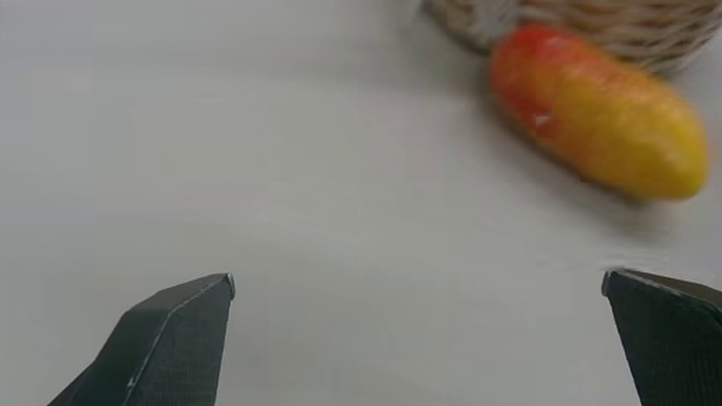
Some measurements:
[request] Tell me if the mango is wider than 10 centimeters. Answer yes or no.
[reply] no
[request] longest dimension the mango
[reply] 11.5 centimeters
